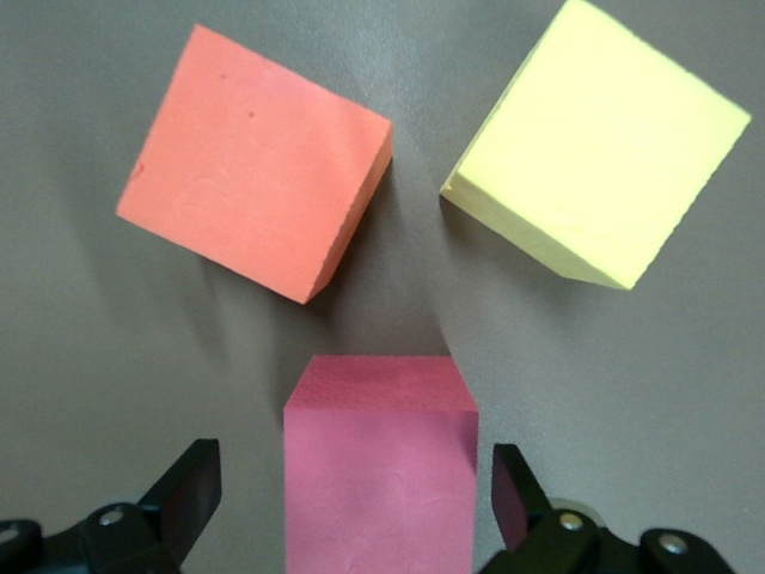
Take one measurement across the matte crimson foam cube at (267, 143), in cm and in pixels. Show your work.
Physical span ~ 5.9 cm
Opposite edges: (212, 260), (300, 76)
Span in pixels = sqrt((300 - 212)**2 + (260 - 76)**2) = 204 px
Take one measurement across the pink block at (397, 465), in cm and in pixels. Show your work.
Physical span ~ 5.9 cm
Opposite edges: (286, 465), (475, 465)
Span in pixels = 475 - 286 = 189 px
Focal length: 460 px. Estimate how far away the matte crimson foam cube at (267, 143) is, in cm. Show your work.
Depth = focal length * physical span / span in pixels = 460 * 5.9 / 204 = 13.3 cm
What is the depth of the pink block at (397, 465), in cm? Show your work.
Depth = focal length * physical span / span in pixels = 460 * 5.9 / 189 = 14.4 cm
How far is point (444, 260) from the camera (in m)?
0.195
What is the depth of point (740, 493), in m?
0.208
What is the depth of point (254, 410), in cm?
20.4
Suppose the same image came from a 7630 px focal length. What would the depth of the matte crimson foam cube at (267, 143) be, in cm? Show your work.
Depth = focal length * physical span / span in pixels = 7630 * 5.9 / 204 = 220.7 cm
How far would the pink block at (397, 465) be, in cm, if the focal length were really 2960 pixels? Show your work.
Depth = focal length * physical span / span in pixels = 2960 * 5.9 / 189 = 92.4 cm
